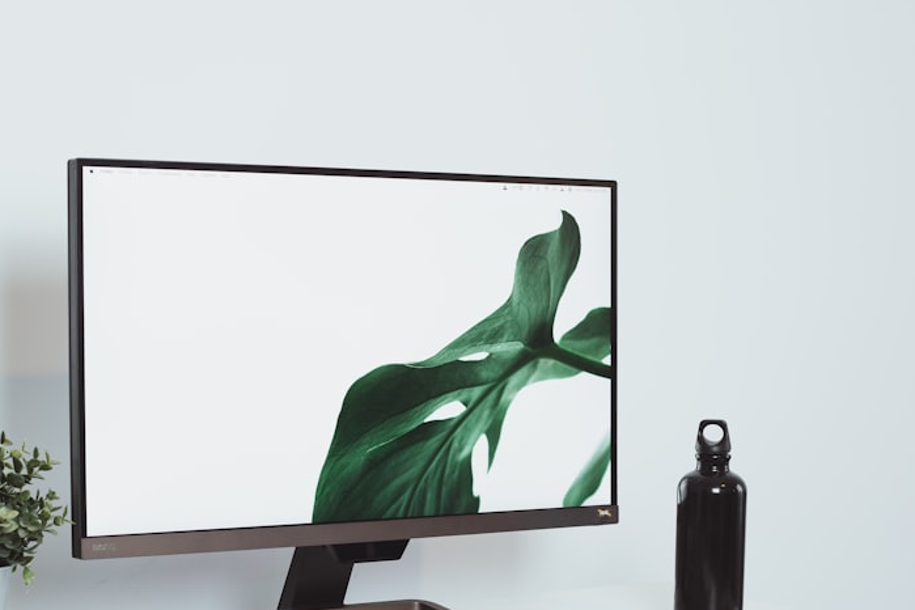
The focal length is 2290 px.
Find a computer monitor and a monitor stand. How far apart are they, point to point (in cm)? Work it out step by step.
Computer monitor: pixel (335, 367), depth ≈ 217.9 cm
Monitor stand: pixel (329, 605), depth ≈ 225.5 cm
Gap in the image plane ≈ 23.3 cm
Depth gap = 225.5 - 217.9 = 7.6 cm
Total distance = √(gap in the image plane² + depth gap²) = √(23.3² + 7.6²) = 24.5 cm
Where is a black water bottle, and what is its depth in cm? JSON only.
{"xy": [711, 538], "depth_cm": 219.0}
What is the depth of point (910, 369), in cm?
297.5
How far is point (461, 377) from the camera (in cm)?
224.2
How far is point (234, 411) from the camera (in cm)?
213.1
